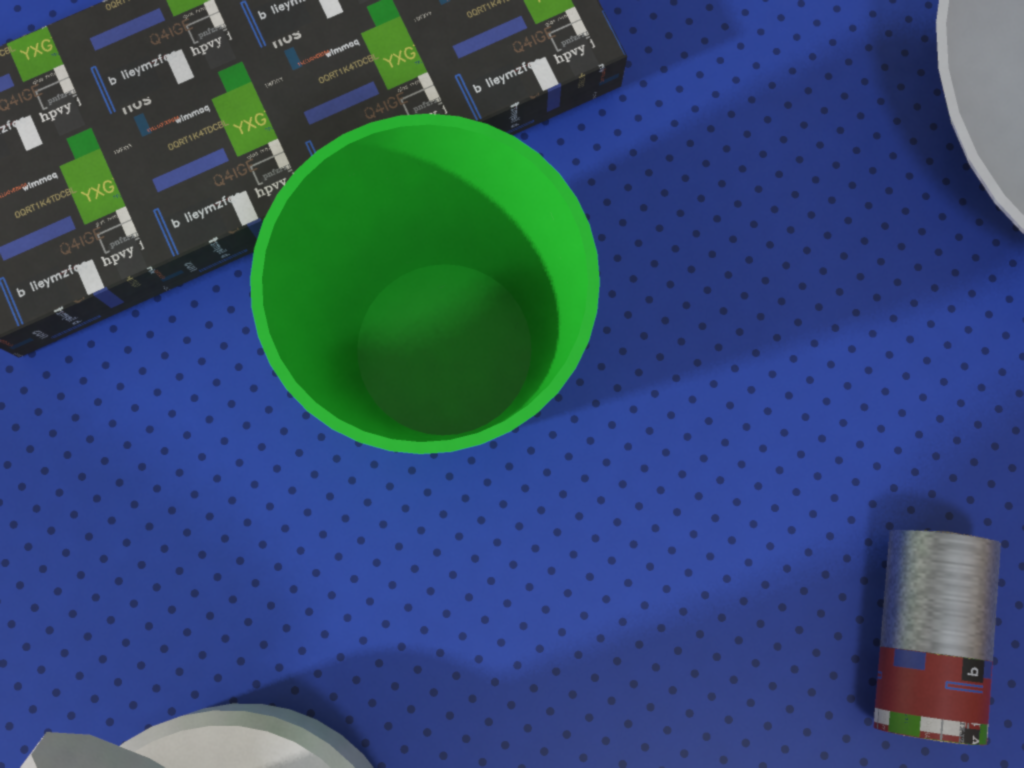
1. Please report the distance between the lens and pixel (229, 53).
about 42 cm
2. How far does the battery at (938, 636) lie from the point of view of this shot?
about 39 cm
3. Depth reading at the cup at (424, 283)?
about 43 cm
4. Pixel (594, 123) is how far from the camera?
about 45 cm
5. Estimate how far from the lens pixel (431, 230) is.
about 41 cm
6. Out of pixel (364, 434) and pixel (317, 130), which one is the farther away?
pixel (317, 130)
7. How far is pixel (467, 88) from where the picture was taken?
about 42 cm
